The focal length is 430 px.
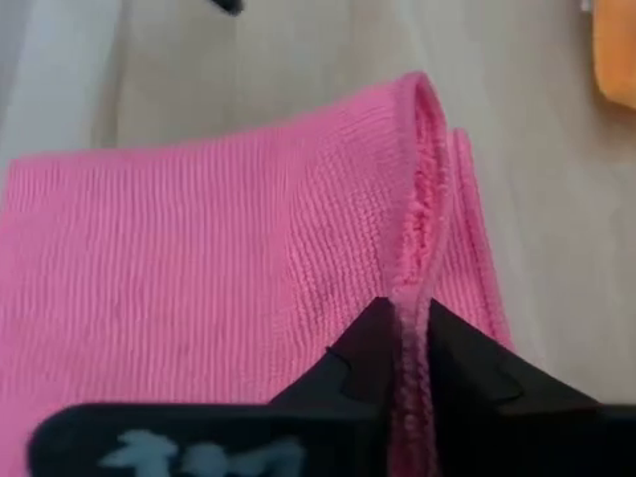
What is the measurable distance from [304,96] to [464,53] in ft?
0.209

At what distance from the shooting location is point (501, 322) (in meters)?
0.119

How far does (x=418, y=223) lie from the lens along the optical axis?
0.414 ft

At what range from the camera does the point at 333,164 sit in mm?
142

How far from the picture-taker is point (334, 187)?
0.456 feet

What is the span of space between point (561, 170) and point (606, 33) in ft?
0.171

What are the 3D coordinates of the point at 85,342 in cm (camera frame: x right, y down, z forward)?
(-7.2, 3.2, 14.0)

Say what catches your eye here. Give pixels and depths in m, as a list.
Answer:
- soft pink folded towel (227, 252): 0.142 m

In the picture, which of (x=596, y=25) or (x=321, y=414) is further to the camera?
(x=596, y=25)

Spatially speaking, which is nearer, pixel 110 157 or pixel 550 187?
pixel 550 187

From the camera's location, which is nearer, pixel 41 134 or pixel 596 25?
pixel 596 25

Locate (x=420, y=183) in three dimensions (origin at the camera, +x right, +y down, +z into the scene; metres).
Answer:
(0.032, -0.017, 0.130)

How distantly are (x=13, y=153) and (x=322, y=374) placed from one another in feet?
0.562

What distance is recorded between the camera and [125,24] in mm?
194

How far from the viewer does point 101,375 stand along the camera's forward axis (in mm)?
135

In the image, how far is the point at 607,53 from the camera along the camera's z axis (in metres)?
0.137

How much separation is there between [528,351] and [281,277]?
77 millimetres

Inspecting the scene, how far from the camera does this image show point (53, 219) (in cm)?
15.8
